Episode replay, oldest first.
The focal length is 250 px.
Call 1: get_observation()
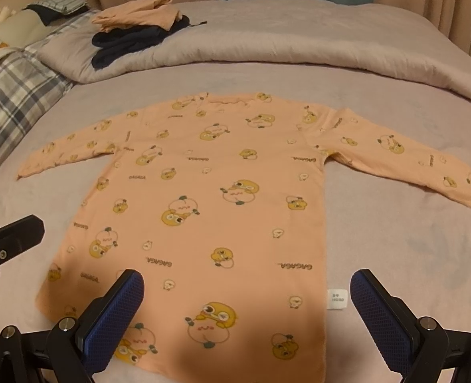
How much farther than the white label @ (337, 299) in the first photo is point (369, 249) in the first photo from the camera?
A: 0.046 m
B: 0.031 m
B
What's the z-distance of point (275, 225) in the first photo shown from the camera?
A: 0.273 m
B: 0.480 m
A
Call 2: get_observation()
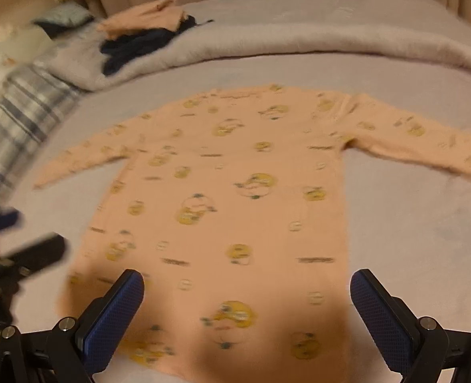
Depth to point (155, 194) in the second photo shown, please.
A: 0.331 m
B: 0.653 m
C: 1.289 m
A
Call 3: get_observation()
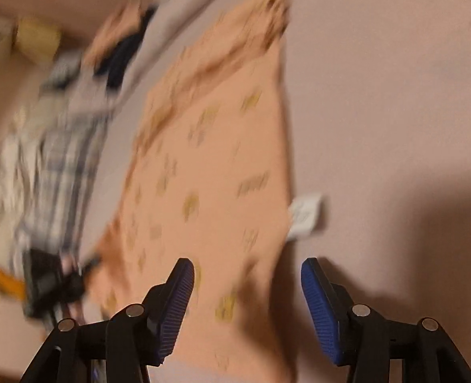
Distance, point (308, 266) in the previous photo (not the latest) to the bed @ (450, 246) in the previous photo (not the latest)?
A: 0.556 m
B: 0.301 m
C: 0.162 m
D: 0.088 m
C
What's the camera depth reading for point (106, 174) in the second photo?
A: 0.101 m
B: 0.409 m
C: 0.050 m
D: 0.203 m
B
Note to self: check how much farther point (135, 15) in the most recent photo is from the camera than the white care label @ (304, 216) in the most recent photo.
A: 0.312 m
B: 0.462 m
B
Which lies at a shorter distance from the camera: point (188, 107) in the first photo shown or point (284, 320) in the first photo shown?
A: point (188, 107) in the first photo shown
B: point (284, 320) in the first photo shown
B
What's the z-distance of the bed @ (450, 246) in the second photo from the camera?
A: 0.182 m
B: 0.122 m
A
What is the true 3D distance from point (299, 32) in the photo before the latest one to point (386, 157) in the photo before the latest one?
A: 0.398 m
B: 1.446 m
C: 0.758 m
A
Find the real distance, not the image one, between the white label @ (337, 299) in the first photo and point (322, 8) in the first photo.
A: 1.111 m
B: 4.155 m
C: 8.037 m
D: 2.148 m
A
